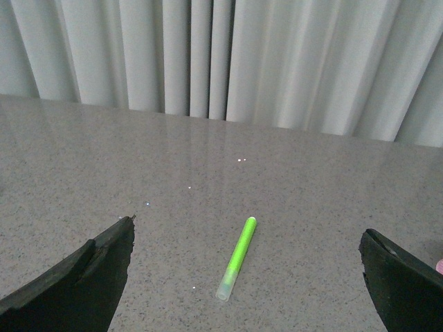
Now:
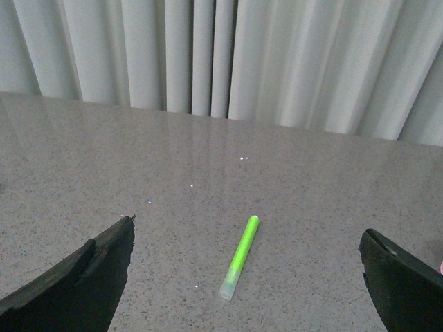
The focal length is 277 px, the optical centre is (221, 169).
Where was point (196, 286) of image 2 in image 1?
[194, 287]
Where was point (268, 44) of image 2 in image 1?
[265, 46]
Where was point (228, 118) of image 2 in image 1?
[225, 120]
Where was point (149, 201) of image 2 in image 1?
[147, 203]
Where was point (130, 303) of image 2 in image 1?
[128, 304]
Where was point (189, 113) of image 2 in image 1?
[187, 115]
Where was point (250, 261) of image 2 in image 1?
[248, 262]
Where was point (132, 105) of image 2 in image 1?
[130, 107]
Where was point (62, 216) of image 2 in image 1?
[60, 218]
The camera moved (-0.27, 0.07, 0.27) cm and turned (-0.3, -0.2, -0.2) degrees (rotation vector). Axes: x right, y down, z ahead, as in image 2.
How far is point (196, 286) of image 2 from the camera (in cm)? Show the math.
In image 1: (194, 287)
Lens distortion: small
With the camera's turn undone = (194, 287) rotated by (0.3, 0.2, 0.2) degrees = (195, 285)
Disparity in x = 195 − 196 = -1 px, too small to triangulate
Estimated depth ≈ 31.4 cm
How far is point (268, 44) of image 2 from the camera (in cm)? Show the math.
In image 1: (265, 46)
Lens distortion: small
With the camera's turn undone = (265, 46) rotated by (0.3, 0.2, 0.2) degrees = (267, 44)
Disparity in x = 267 − 268 = -1 px, too small to triangulate
Estimated depth ≈ 63.6 cm
